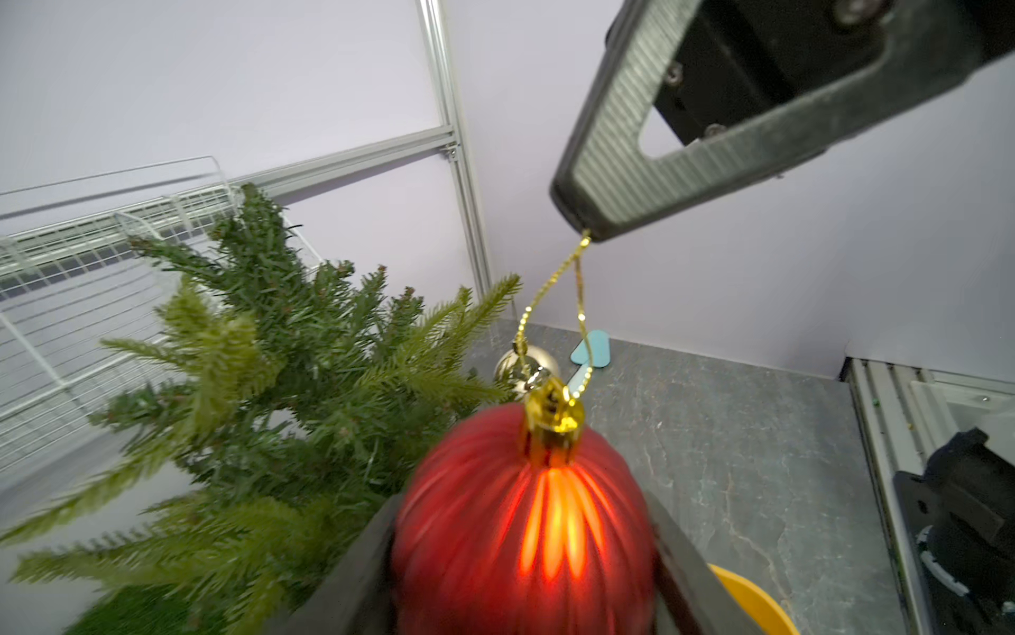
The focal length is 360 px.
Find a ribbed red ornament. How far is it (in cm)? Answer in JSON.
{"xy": [523, 550], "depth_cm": 6.0}
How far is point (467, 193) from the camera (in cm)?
81.8
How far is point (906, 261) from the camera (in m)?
0.496
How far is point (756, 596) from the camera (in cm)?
29.9
